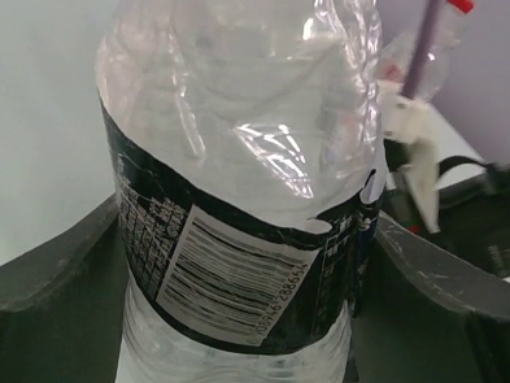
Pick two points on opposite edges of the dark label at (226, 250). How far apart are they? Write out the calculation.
Physical size ≈ 5.2 cm
Opposite edges: (119, 215), (348, 292)
Size in pixels = sqrt((348 - 119)^2 + (292 - 215)^2) = 242 px
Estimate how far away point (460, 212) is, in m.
0.261
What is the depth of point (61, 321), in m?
0.087
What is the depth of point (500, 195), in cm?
25.5
